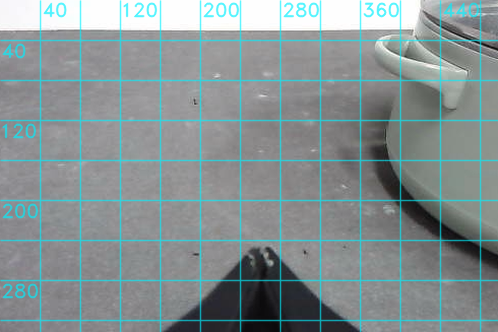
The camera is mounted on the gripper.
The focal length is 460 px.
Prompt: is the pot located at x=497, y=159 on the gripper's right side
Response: Yes

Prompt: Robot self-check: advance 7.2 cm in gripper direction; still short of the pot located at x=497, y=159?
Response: Yes

